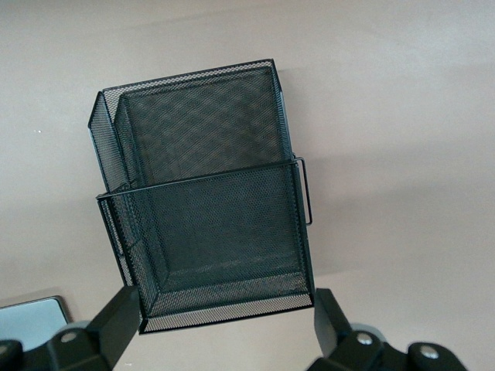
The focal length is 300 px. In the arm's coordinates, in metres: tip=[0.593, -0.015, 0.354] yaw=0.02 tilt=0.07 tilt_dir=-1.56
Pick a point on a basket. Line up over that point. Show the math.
Basket: pixel (202, 205)
Going straight down, the gripper lands at: (241, 182)
Gap right in the picture: about -0.068 m
Gap up in the picture: about -0.039 m
Picture right, in the arm's axes = (cos(yaw), sin(yaw)) = (cos(0.02), sin(0.02)) = (1.000, 0.020)
Picture up, in the arm's axes = (-sin(yaw), cos(yaw)) = (-0.020, 1.000)
Move = gap right * picture right + gap up * picture up = -0.068 * (1.000, 0.020) + (-0.039) * (-0.020, 1.000) = (-0.067, -0.040) m
Goal = tip + move = (0.593, -0.015) + (-0.067, -0.040) = (0.526, -0.055) m
Length of the move = sqrt((-0.067)^2 + (-0.040)^2) = 0.078 m
Lined up before the move (within 0.02 m)? 0.078 >= 0.02, so no
